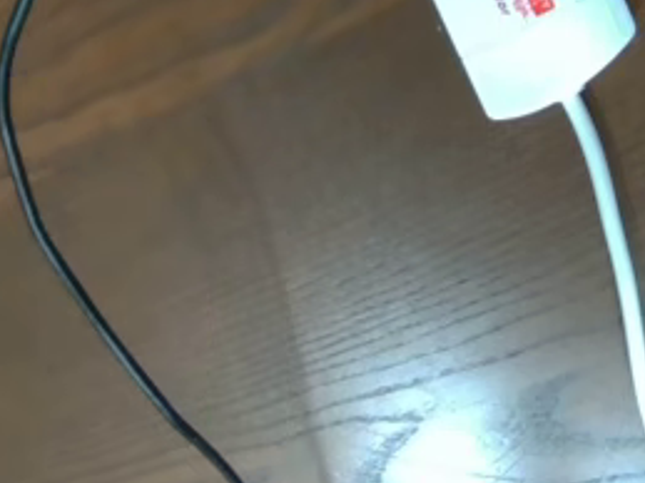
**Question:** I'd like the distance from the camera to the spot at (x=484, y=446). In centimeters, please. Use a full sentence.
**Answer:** In camera coordinates, the spot at (x=484, y=446) has a depth of 38.1 cm.

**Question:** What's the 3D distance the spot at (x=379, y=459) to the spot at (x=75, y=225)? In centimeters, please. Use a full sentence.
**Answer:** As the crow flies, the spot at (x=379, y=459) to the spot at (x=75, y=225) is 18.8 cm.

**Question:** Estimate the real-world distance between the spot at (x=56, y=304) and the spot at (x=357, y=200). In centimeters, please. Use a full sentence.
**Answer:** A string stretched from the spot at (x=56, y=304) to the spot at (x=357, y=200) would measure 16.6 cm.

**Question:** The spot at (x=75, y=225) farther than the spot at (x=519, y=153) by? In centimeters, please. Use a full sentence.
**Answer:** The distance from the camera to the spot at (x=75, y=225) exceeds that to the spot at (x=519, y=153) by 5.6 cm.

